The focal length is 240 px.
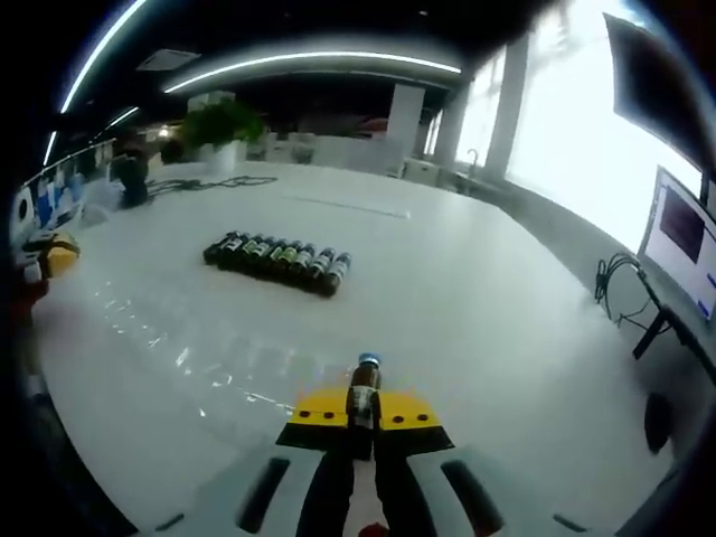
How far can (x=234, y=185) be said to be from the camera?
56.7 centimetres

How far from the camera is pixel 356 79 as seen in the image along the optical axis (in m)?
3.820

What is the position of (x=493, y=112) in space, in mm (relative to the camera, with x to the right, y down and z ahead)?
(1581, -2058, 2162)

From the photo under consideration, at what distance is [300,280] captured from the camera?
0.244 meters

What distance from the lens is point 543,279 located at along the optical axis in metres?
0.359

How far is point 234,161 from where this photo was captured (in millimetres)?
810

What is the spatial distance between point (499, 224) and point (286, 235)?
62.2 centimetres

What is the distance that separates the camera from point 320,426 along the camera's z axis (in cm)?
7.0

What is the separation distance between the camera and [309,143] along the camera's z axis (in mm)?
3705

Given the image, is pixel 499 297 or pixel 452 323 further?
pixel 499 297

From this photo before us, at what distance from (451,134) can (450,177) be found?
237.7cm

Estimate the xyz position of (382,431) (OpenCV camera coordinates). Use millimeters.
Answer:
(4, 56, 70)

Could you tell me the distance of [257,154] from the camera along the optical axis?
376.8 cm

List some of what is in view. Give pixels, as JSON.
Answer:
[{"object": "small dark glass medicine bottle", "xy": [361, 393]}]

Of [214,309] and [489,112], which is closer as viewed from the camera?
[214,309]

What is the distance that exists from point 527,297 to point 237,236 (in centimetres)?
41.6

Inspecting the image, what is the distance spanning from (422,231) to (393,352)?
0.312m

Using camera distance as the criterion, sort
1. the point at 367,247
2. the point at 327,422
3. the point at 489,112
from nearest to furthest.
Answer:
the point at 327,422, the point at 367,247, the point at 489,112
